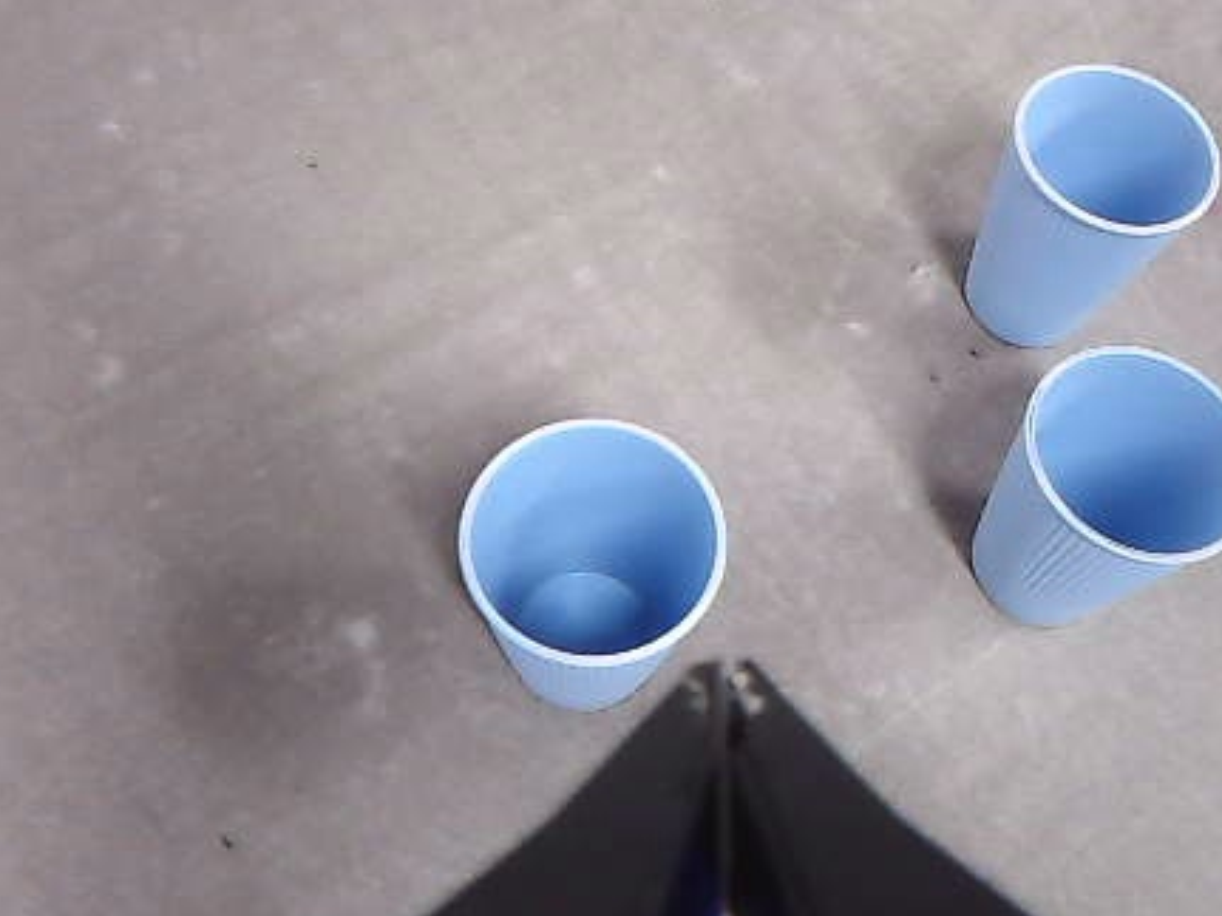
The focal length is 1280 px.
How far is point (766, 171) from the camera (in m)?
0.617
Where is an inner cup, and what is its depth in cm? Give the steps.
Position in the image: (1115, 143)
Edge pixels: (1015, 121), (1219, 172)
Span in pixels = sqrt((1219 - 1015)**2 + (172 - 121)**2) = 210 px
Physical span ~ 8.2 cm
Depth = focal length * physical span / span in pixels = 1280 * 8.2 / 210 = 50.0 cm
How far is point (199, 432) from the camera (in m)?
0.518
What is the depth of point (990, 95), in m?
0.658
